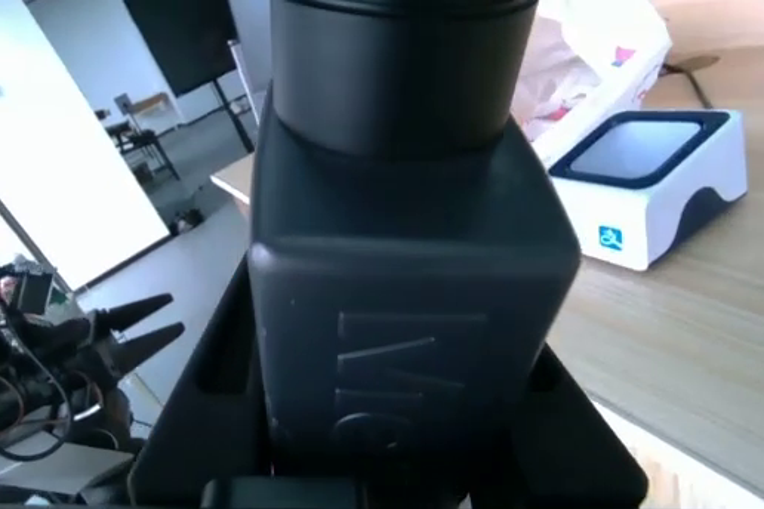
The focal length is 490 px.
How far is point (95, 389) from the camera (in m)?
0.44
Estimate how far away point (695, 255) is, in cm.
33.1
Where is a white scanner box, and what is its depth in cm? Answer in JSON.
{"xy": [649, 178], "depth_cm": 32.8}
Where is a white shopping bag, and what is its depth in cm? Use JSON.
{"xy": [578, 27], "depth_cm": 53.7}
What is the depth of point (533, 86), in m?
0.69
